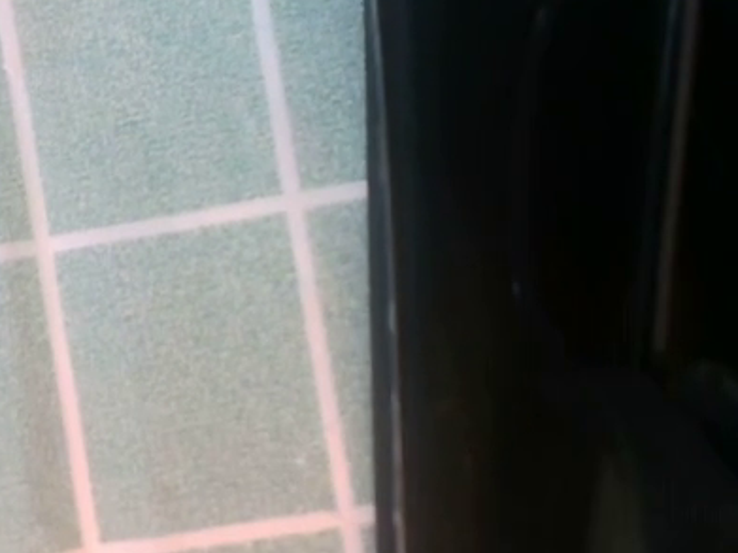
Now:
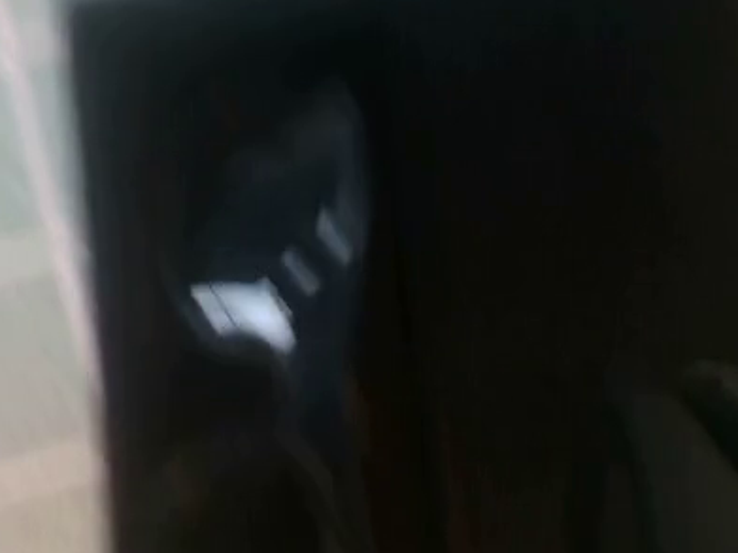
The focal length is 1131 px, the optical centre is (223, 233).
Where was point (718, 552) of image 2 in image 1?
on the gripper
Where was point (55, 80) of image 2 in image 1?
out of view
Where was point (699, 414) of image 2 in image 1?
on the gripper
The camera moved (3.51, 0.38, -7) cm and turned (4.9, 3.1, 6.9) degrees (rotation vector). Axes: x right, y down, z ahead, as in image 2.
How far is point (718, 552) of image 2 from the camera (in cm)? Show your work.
Same point in image 1: it moves with the camera, so can't triangulate
Estimated depth ≈ 7.9 cm
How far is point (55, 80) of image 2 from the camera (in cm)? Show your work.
Same point in image 1: out of view, so can't triangulate
Estimated depth ≈ 24.9 cm
